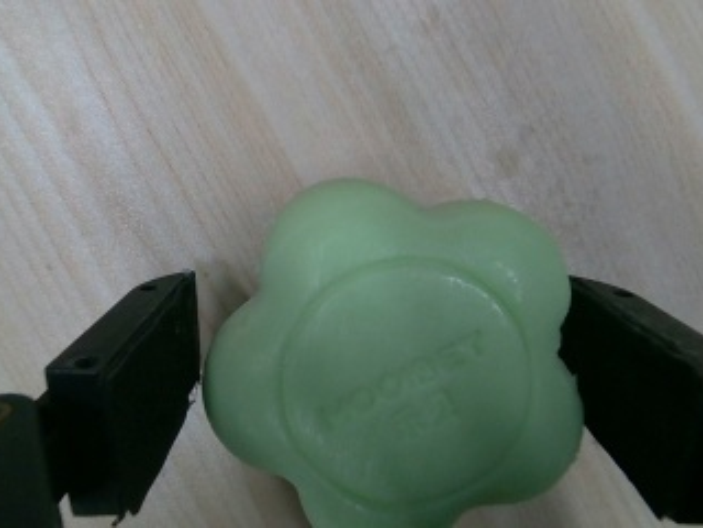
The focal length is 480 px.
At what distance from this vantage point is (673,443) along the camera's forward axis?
0.219 ft

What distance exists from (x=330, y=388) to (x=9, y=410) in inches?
1.67

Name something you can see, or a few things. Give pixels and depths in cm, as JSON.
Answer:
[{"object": "green flower-shaped soap", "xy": [392, 364], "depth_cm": 7.2}]

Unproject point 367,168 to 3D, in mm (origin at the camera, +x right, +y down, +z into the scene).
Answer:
(3, -21, 103)

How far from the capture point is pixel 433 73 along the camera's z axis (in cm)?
10.2

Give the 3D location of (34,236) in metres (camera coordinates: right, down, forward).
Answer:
(-0.069, -0.006, 0.099)

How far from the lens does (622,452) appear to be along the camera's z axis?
76 millimetres

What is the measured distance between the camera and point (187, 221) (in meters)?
0.101

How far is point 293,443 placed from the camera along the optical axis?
0.073 m

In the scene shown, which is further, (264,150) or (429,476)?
(264,150)

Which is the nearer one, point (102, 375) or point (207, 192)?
point (102, 375)

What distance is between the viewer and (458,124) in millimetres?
104

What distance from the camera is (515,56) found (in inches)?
4.06

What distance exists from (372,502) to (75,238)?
80 mm

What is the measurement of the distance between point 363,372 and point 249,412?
0.019 meters

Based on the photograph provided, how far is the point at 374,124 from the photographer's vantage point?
10.2 cm

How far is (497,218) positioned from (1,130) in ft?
0.331
